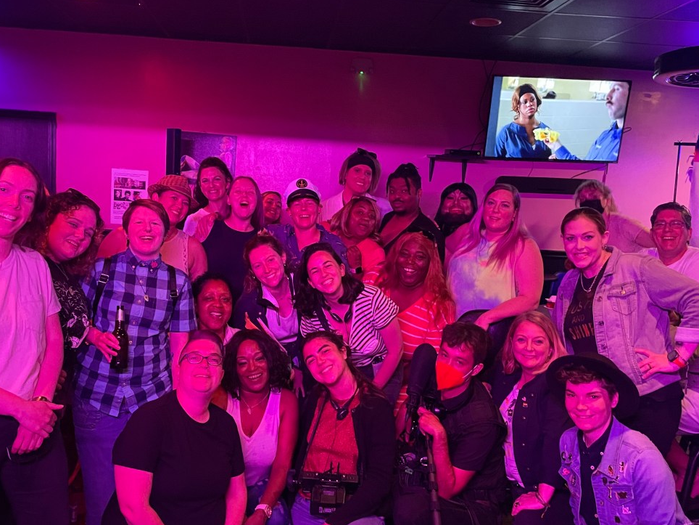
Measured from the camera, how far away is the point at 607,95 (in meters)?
5.98

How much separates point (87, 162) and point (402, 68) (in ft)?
10.2

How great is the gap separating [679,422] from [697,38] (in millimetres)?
3667

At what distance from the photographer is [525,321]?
117 inches

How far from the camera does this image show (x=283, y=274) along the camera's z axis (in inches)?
128

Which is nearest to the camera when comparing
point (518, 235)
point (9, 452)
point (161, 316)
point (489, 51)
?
point (9, 452)

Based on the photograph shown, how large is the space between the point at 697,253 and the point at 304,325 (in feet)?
8.03

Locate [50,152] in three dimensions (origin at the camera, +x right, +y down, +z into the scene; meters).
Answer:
(-2.80, -1.03, 5.93)

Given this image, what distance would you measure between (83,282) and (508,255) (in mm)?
2191

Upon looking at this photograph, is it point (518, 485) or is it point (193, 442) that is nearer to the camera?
point (193, 442)

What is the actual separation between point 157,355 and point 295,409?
2.23 ft

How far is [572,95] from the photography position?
5.96 metres

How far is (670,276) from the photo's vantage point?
113 inches

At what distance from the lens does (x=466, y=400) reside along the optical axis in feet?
9.66

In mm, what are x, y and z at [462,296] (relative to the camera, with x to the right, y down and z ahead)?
(629, 190, 3553)

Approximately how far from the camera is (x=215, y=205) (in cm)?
418

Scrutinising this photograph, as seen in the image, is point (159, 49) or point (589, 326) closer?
point (589, 326)

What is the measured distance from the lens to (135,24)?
5.52 m

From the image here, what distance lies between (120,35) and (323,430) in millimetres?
4650

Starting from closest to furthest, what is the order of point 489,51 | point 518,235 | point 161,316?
point 161,316, point 518,235, point 489,51

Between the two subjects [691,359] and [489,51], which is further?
[489,51]

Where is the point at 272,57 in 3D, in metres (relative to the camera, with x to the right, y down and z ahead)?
(-0.73, -1.93, 6.06)

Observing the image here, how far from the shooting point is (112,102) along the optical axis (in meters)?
5.98
